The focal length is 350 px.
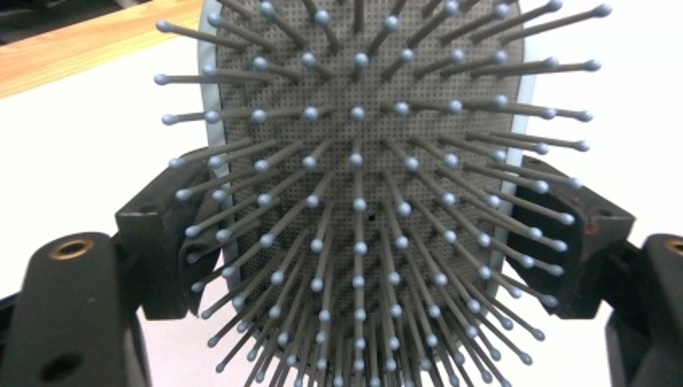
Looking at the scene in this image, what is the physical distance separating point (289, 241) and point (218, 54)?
0.157ft

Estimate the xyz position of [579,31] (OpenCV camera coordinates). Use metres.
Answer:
(0.248, -0.170, 0.363)

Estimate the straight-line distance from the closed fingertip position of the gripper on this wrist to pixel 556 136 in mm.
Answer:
250

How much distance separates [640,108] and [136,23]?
485mm

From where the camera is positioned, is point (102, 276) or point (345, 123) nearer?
point (102, 276)

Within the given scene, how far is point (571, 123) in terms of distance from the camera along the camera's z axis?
29.3 cm

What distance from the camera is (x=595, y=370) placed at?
19.4 centimetres

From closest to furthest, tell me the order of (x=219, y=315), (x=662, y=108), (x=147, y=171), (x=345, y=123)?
(x=345, y=123)
(x=219, y=315)
(x=147, y=171)
(x=662, y=108)

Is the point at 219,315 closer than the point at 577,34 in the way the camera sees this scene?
Yes

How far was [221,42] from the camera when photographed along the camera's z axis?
0.072 meters

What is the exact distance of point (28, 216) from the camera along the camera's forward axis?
0.217 meters

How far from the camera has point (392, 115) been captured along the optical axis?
0.080m

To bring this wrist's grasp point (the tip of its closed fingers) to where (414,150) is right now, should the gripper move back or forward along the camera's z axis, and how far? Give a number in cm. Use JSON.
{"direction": "back", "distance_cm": 2.4}

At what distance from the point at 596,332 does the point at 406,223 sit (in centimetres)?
19.1

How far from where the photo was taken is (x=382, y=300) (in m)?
0.085

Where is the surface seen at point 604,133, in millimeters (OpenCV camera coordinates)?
(220, -51, 290)

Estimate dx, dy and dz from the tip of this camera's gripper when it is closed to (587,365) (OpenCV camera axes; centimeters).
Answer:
(13.4, 10.1, 8.8)

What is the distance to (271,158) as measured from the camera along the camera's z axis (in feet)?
0.233

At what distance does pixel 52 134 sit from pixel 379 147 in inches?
10.87

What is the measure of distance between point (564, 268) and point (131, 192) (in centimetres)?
24.4

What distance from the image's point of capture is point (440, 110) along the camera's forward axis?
0.071 meters

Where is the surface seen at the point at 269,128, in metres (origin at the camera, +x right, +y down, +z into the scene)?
(-0.017, -0.015, 0.082)

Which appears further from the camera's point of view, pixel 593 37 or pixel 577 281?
pixel 593 37

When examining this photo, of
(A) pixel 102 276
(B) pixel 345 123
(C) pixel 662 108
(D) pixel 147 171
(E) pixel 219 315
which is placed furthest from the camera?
(C) pixel 662 108

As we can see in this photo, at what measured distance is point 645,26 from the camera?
376 mm

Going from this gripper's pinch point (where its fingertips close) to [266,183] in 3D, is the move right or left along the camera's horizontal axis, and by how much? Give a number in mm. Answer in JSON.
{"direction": "left", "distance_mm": 23}

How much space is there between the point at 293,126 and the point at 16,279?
21.8 cm
